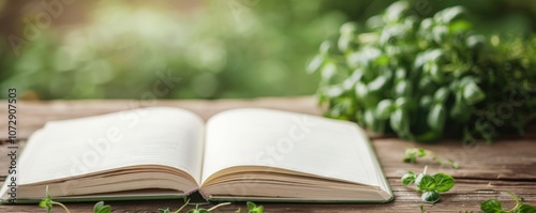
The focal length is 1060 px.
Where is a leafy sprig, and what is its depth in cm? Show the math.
Location: (426, 153)
Edges: (404, 152), (459, 164)
Size in pixels = √((459 - 404)² + (164 - 152)²) = 56 px
True size ≈ 4.6 cm
Distance from the camera = focal length × true size / size in pixels = 1060 × 4.6 / 56 = 87.1 cm
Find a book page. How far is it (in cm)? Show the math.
Location: (115, 143)
Edges: (23, 154), (203, 133)
Size in pixels = √((203 - 23)² + (154 - 133)²) = 181 px
True size ≈ 14.2 cm
Distance from the camera = focal length × true size / size in pixels = 1060 × 14.2 / 181 = 83.2 cm
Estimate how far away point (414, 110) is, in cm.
92.4
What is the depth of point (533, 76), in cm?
94.4
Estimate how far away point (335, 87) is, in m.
0.98
